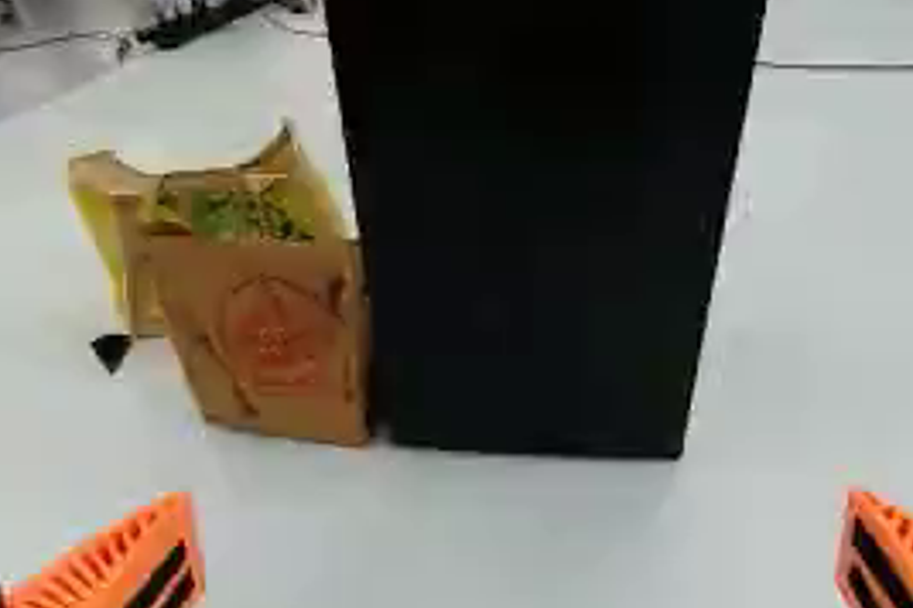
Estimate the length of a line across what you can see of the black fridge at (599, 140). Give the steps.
True size ≈ 43.6 cm
Opposite edges: (347, 140), (736, 140)
Apparent size = 736 - 347 = 389 px
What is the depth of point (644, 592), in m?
1.06
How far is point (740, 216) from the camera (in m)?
1.75
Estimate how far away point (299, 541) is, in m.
1.13
